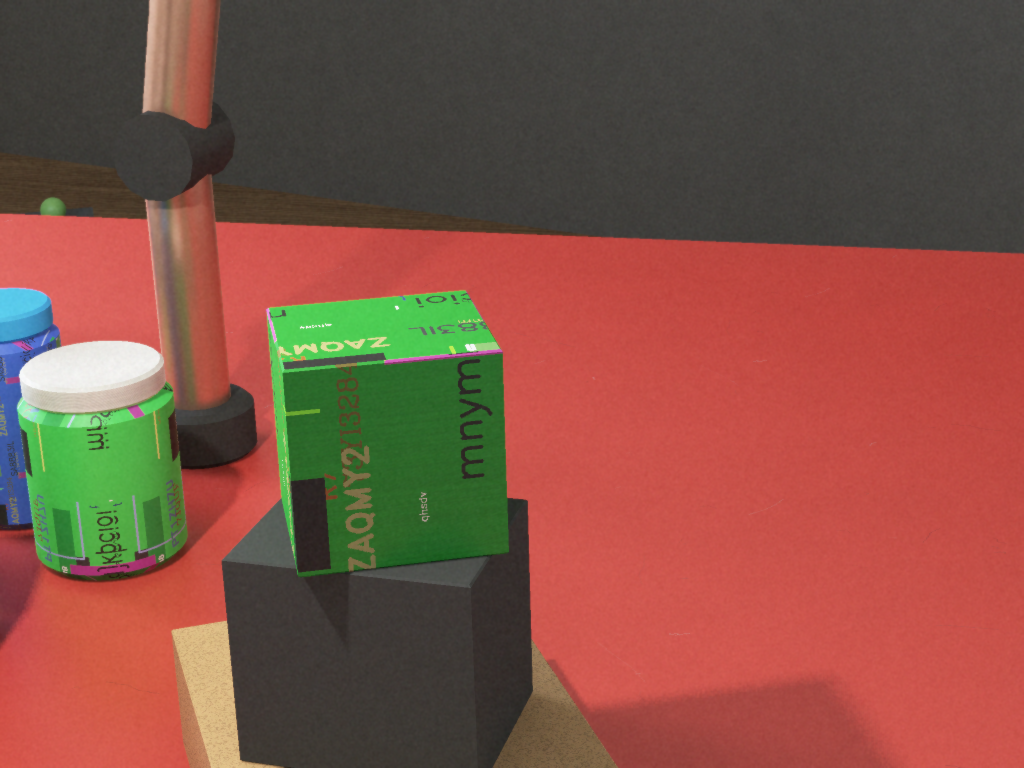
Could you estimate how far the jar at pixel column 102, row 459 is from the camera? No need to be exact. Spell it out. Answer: ninety-six centimetres
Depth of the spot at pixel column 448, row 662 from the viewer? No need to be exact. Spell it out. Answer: sixty-seven centimetres
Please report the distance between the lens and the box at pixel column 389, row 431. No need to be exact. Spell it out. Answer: sixty-five centimetres
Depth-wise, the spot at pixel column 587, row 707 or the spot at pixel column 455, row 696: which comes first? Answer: the spot at pixel column 455, row 696
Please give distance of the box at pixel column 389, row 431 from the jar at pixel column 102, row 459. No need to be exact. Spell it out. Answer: thirty-five centimetres
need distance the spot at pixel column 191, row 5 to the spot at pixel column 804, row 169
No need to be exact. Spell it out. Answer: three hundred forty-four centimetres
